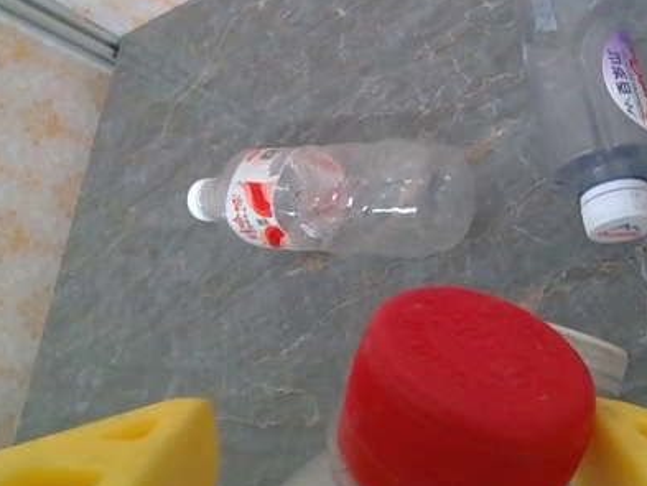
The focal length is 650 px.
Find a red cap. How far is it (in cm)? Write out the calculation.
Location: (468, 422)
Edge pixels: (353, 367), (574, 466)
Span in pixels = sqrt((574 - 353)**2 + (466 - 367)**2) = 242 px
Real span ~ 3.0 cm
Depth = focal length * real span / span in pixels = 650 * 3.0 / 242 = 8.1 cm
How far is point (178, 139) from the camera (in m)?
0.612
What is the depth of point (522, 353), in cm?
8.7
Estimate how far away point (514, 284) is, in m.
0.343
